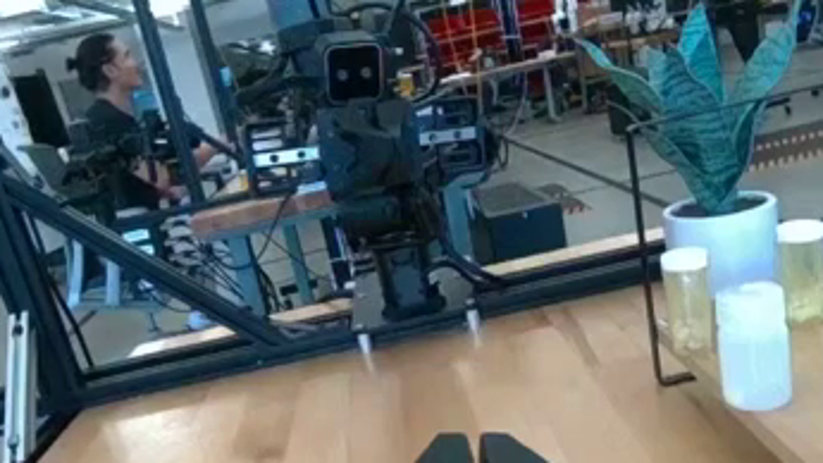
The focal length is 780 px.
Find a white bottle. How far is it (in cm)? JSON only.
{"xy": [752, 304], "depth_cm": 38.6}
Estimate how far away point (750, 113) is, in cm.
63.7
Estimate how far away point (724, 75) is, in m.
0.644
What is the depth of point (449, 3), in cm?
459.9
